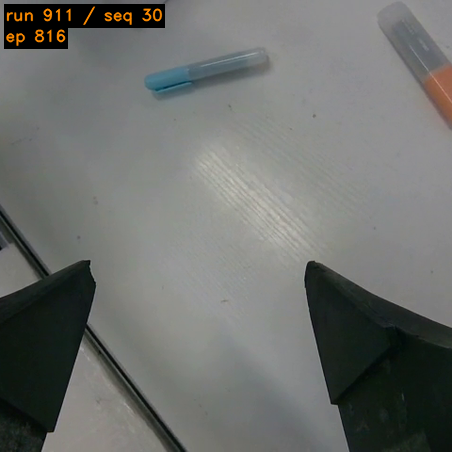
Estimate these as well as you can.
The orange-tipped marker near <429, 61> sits twenty-seven centimetres from the gripper's fingertips.
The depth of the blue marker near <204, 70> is thirty-four centimetres.
